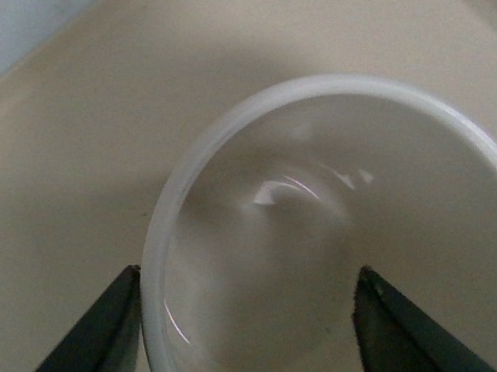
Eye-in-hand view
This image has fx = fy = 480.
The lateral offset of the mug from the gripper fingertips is 39 mm right.
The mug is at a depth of 171 mm.
